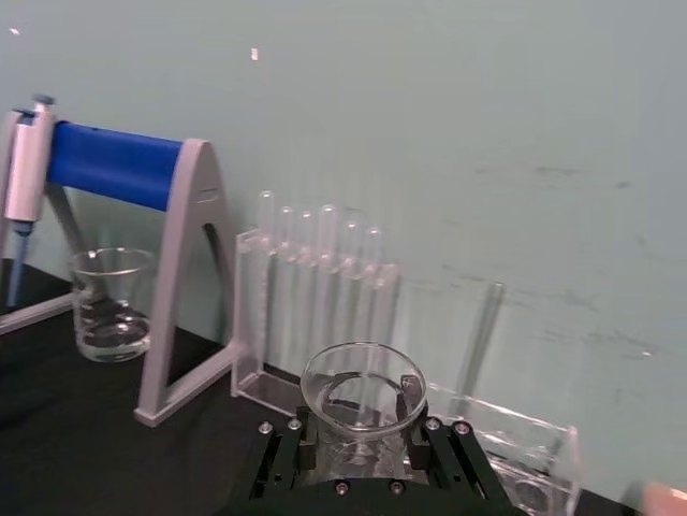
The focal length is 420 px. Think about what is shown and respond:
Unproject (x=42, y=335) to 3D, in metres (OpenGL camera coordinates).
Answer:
(-0.382, -0.099, -0.535)

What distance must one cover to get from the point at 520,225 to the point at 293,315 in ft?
0.862

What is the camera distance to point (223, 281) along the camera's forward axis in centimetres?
48.6

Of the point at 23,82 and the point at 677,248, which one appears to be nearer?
the point at 677,248

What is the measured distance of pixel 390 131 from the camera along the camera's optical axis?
1.287 ft

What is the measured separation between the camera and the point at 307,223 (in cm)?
39.5

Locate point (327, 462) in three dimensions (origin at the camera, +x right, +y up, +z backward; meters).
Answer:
(-0.004, -0.068, -0.141)

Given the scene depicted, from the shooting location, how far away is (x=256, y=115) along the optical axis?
45.5cm

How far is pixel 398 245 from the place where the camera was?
1.373 ft

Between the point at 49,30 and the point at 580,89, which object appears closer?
the point at 580,89

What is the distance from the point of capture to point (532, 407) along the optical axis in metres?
0.399

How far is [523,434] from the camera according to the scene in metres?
0.399

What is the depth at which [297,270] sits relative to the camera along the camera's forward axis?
18.29 inches

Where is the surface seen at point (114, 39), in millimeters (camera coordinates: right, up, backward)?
(-282, 273, -521)

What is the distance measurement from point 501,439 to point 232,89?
1.492 feet

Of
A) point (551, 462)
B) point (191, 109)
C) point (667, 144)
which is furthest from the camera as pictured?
point (191, 109)

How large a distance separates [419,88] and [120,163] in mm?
303

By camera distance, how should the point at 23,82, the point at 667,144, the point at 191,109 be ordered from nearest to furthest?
the point at 667,144, the point at 191,109, the point at 23,82

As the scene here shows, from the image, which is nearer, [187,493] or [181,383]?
[187,493]

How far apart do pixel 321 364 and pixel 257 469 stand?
4.7cm

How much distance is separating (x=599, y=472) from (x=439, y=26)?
423 mm

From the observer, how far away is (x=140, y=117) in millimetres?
534

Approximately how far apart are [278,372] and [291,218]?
0.214 meters
